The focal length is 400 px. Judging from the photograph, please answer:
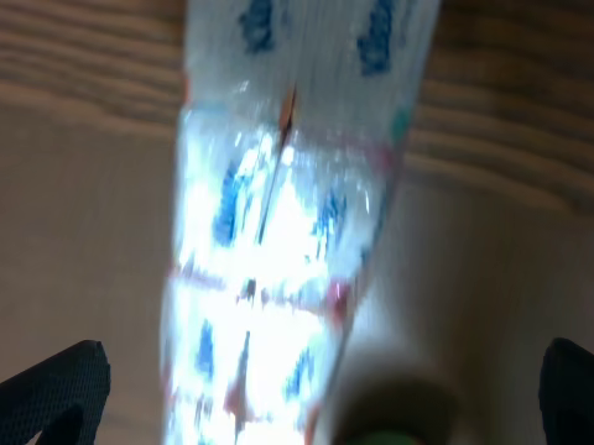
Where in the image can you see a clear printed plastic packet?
(287, 247)

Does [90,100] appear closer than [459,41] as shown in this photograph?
No

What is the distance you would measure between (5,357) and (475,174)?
0.956 feet

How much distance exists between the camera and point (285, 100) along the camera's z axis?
0.096 metres

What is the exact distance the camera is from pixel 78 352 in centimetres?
8.4

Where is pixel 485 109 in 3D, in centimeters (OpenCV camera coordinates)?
(7.6, -4.6, 16.3)

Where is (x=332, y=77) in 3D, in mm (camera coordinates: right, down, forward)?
(8, -33, 93)

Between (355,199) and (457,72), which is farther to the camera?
(457,72)

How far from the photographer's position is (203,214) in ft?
0.380

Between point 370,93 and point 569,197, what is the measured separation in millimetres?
130

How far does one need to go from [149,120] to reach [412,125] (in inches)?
4.53

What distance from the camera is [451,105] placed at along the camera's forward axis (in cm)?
16.4

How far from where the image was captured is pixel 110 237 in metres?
0.205

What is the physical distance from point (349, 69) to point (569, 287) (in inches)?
6.61

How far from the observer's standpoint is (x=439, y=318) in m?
0.205

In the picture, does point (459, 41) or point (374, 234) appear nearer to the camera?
point (374, 234)

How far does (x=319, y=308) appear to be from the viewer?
0.127 meters

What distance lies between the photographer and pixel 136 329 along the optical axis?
228 millimetres
